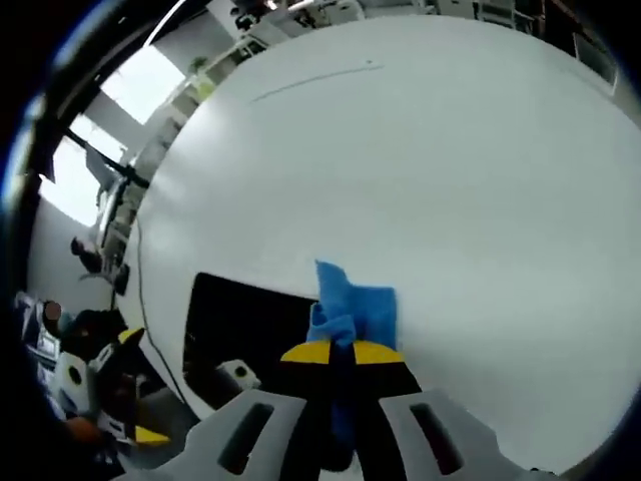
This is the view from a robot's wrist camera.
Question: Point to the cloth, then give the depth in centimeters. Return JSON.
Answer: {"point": [352, 308], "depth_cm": 11.4}

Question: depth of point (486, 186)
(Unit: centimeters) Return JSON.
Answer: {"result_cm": 14.6}

